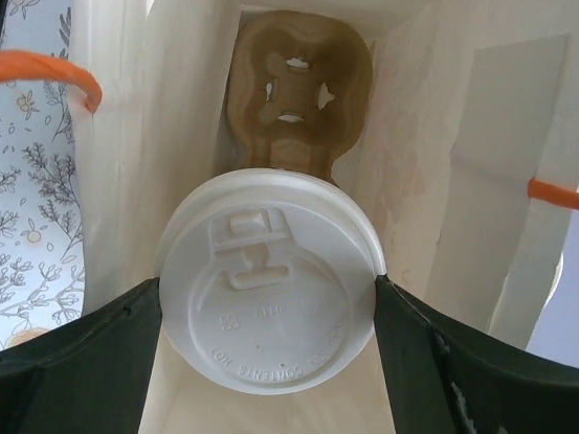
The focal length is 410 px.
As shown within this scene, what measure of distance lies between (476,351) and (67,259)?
314mm

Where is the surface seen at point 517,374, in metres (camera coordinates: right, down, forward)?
(0.036, 0.025, 0.065)

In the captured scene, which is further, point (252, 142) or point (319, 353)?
point (252, 142)

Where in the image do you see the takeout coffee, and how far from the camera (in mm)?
(267, 307), 146 mm

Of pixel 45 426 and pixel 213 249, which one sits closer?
pixel 45 426

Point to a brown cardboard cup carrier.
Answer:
(298, 83)

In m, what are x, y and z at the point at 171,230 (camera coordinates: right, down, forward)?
(-0.040, 0.005, 0.137)

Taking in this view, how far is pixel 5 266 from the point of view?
0.291 meters

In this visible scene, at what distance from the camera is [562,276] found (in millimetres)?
634

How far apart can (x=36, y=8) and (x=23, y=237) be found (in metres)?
0.157

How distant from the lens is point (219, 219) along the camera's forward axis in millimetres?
133

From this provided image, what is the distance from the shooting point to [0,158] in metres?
0.272

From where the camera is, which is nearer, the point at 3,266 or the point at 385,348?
the point at 385,348

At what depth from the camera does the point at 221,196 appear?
136 millimetres

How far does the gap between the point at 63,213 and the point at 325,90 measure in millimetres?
235

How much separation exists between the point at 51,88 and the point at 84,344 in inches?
10.12

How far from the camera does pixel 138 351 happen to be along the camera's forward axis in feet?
0.375

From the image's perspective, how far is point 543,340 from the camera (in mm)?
635

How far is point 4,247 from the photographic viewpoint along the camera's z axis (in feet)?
0.944
